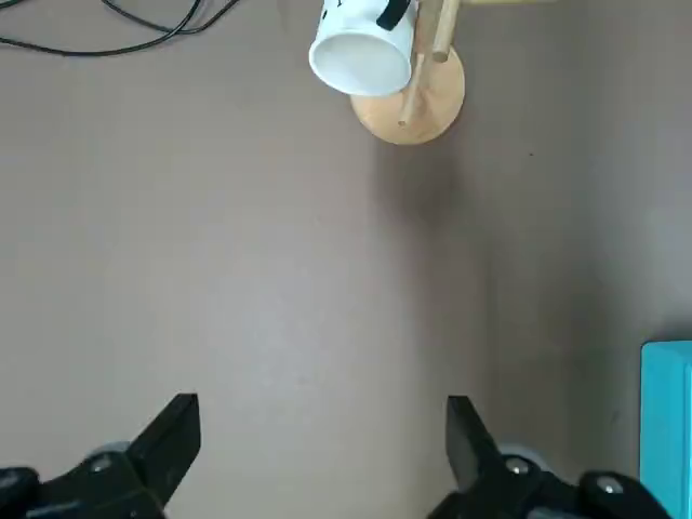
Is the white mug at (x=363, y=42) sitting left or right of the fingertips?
Right.
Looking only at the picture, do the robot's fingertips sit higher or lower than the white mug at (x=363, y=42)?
Lower.
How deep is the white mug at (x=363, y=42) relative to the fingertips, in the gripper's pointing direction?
22.1 cm.
